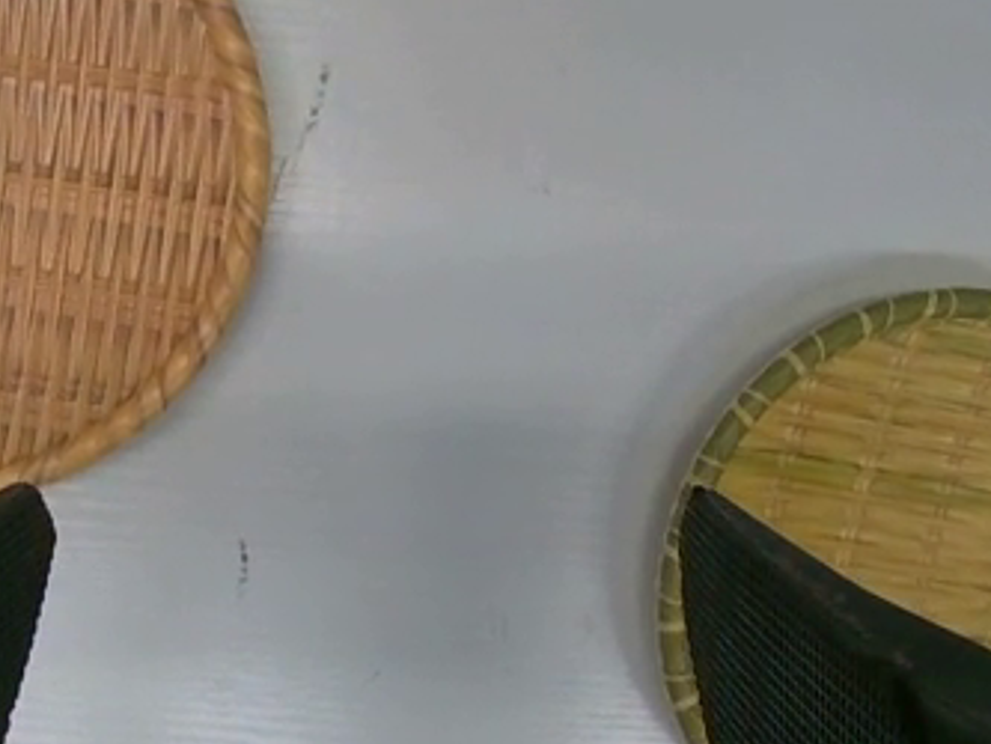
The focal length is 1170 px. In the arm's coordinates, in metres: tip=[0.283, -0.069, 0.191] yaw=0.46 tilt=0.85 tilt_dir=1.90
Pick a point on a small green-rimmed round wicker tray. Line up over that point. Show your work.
Small green-rimmed round wicker tray: pixel (962, 441)
Where the gripper would land: (286, 406)
Error right in the image ≈ 0.199 m
Error up in the image ≈ -0.010 m
Image right, in the arm's axes = (cos(yaw), sin(yaw)) = (cos(0.46), sin(0.46)) = (0.896, 0.444)
Image up, in the arm's axes = (-sin(yaw), cos(yaw)) = (-0.444, 0.896)
Move = error right × image right + error up × image up = 0.199 × (0.896, 0.444) + (-0.010) × (-0.444, 0.896) = (0.183, 0.079) m
Goal = tip + move = (0.283, -0.069) + (0.183, 0.079) = (0.466, 0.010) m
Distance to move = √(0.183² + 0.079²) = 0.199 m
Already lined up (within 0.02 m)? 0.199 ≥ 0.02, so no
